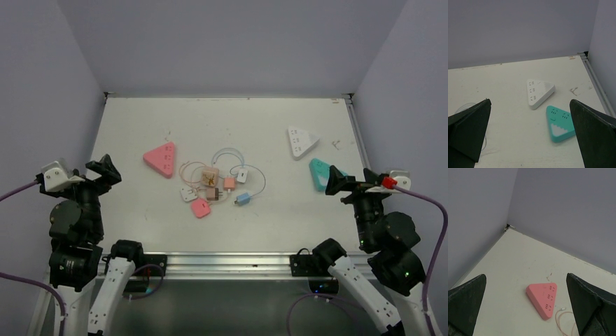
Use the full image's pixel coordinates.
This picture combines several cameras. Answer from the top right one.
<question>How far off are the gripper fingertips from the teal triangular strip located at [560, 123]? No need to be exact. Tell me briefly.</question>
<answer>Approximately 33cm.</answer>
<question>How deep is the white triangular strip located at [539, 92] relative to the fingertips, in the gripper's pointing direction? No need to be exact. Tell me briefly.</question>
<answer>25cm ahead.</answer>
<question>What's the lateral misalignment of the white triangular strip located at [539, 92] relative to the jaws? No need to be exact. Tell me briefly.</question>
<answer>From here, 3cm right.</answer>
